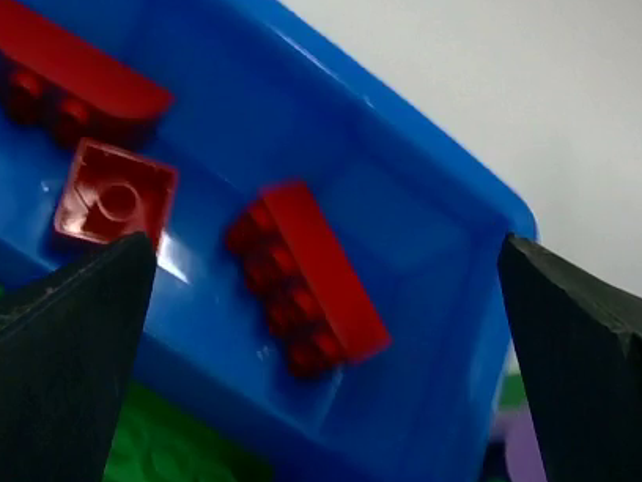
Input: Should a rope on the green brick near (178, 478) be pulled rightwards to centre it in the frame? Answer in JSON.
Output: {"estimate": "yes"}
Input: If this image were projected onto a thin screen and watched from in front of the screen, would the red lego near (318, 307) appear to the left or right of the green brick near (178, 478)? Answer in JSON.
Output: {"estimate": "right"}
